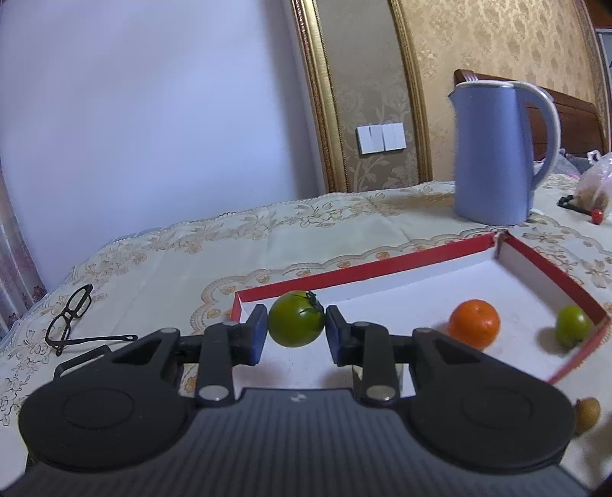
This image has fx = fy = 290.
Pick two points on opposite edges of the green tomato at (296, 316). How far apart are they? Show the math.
Physical size ≈ 3.1 cm
Opposite edges: (296, 290), (296, 347)
Size in pixels = 347 - 290 = 57 px
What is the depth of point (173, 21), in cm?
66.4
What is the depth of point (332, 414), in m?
0.05
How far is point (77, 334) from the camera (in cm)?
29.1
